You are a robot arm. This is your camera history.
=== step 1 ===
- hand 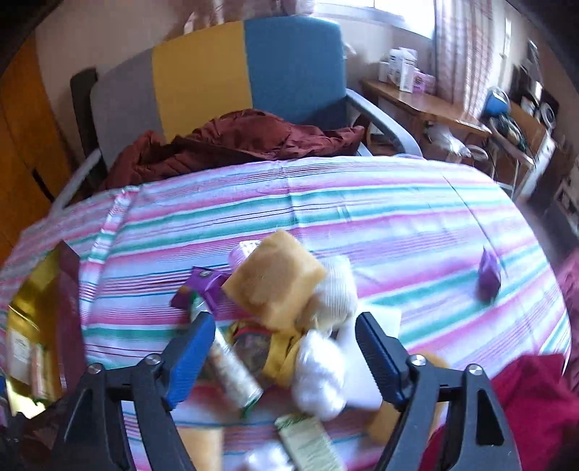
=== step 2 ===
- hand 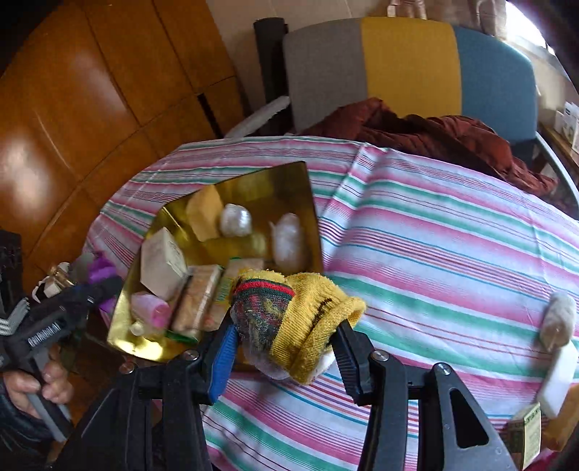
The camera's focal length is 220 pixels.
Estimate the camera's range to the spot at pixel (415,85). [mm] 533
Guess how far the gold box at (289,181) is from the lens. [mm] 331
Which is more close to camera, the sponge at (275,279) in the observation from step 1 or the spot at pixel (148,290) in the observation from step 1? sponge at (275,279) in the observation from step 1
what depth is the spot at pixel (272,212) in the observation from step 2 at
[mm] 331
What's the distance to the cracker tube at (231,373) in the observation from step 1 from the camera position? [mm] 144
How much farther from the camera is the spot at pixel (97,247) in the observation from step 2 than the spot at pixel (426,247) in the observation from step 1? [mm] 236
